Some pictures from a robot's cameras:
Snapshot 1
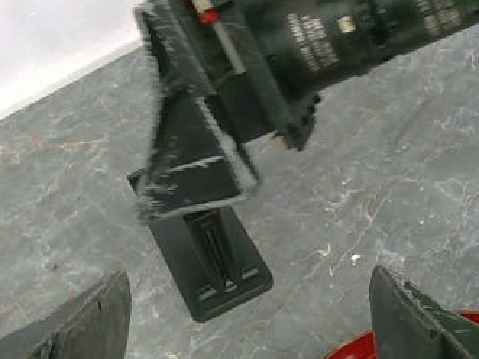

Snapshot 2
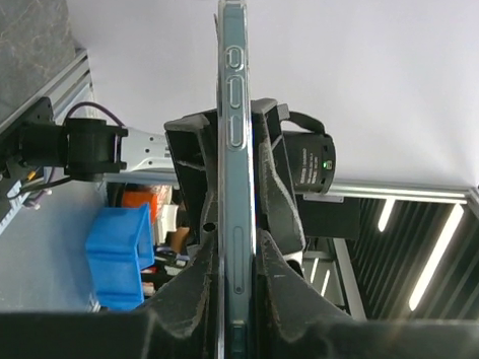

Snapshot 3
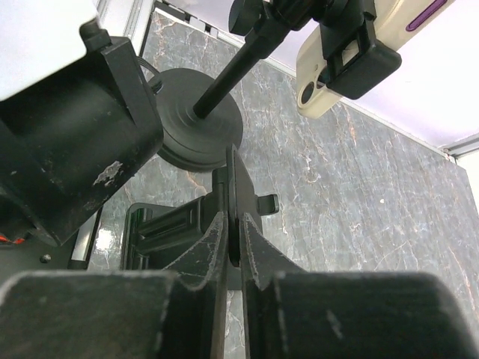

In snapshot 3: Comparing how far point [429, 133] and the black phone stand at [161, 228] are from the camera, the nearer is the black phone stand at [161, 228].
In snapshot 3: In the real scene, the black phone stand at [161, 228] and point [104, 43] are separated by 5.2 inches, point to point.
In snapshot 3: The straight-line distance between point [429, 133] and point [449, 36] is 10.9 inches.
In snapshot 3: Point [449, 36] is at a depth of 16.9 inches.
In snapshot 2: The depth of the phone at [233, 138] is 4.9 inches.
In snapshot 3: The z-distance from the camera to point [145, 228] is 8.6 inches.
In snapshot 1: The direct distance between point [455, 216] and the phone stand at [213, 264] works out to 8.1 inches.
